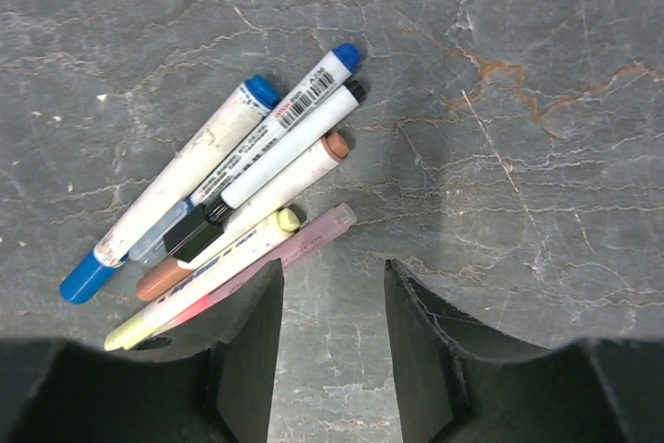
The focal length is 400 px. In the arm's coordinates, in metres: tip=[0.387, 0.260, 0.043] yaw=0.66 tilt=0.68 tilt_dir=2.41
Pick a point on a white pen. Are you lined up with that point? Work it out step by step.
White pen: pixel (246, 106)
Spot straight below the gripper: (344, 246)
Offset right in the picture ~ -0.036 m
Offset up in the picture ~ 0.060 m
Picture right, in the arm's axes = (cos(yaw), sin(yaw)) = (cos(0.66), sin(0.66)) = (0.790, 0.613)
Picture up, in the arm's axes = (-sin(yaw), cos(yaw)) = (-0.613, 0.790)
Move = offset right * picture right + offset up * picture up = -0.036 * (0.790, 0.613) + 0.060 * (-0.613, 0.790) = (-0.065, 0.025) m
New position = tip + move = (0.387, 0.260) + (-0.065, 0.025) = (0.322, 0.285) m
Distance to move = sqrt((-0.065)**2 + 0.025**2) = 0.070 m
Lined up (within 0.02 m)? 0.070 >= 0.02, so no
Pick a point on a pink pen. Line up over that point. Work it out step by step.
Pink pen: pixel (336, 221)
Spot straight below the gripper: (344, 246)
Offset right in the picture ~ -0.002 m
Offset up in the picture ~ 0.013 m
Picture right, in the arm's axes = (cos(yaw), sin(yaw)) = (cos(0.66), sin(0.66)) = (0.790, 0.613)
Picture up, in the arm's axes = (-sin(yaw), cos(yaw)) = (-0.613, 0.790)
Move = offset right * picture right + offset up * picture up = -0.002 * (0.790, 0.613) + 0.013 * (-0.613, 0.790) = (-0.010, 0.009) m
New position = tip + move = (0.387, 0.260) + (-0.010, 0.009) = (0.377, 0.269) m
Distance to move = sqrt((-0.010)**2 + 0.009**2) = 0.013 m
Already lined up (within 0.02 m)? 0.013 < 0.02, so yes
